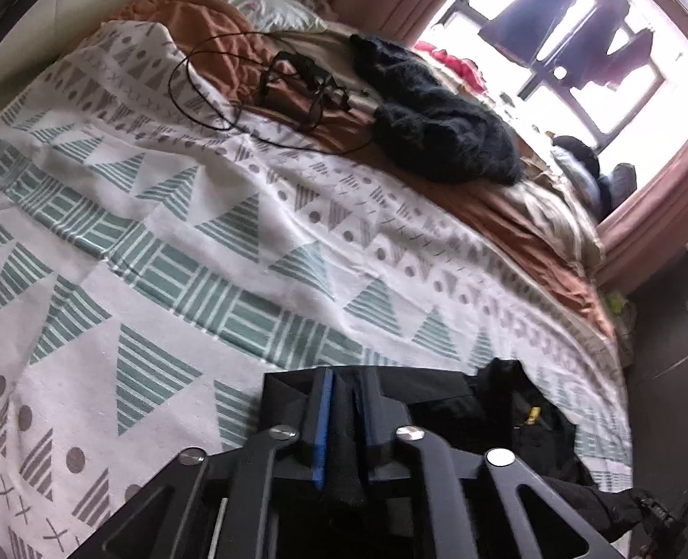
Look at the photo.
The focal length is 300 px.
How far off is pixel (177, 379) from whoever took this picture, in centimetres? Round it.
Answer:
Somewhere near 17 cm.
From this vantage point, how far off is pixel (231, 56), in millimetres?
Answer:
381 mm, roughly.
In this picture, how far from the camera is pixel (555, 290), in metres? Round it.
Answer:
That's 0.59 m.
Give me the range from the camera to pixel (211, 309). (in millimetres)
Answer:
Somewhere near 219 mm.
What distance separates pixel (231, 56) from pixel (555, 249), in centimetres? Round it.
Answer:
Around 87 cm.
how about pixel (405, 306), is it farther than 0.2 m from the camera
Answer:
Yes
